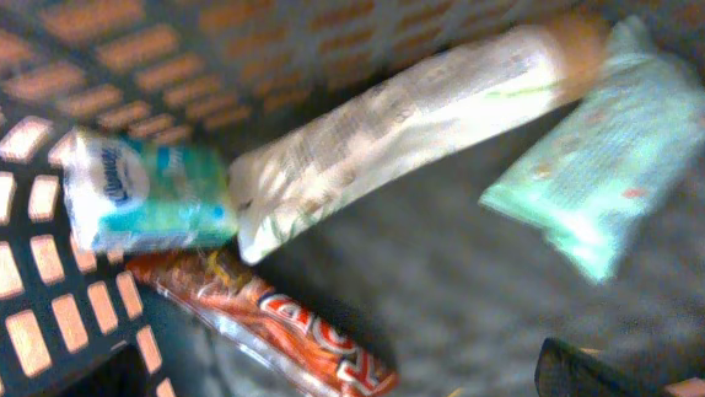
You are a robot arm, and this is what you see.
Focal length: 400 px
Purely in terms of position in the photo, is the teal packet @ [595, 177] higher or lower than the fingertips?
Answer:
In the photo, the teal packet @ [595, 177] appears higher than the fingertips.
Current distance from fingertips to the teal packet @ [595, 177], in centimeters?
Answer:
Around 18.9 cm, I'd say.
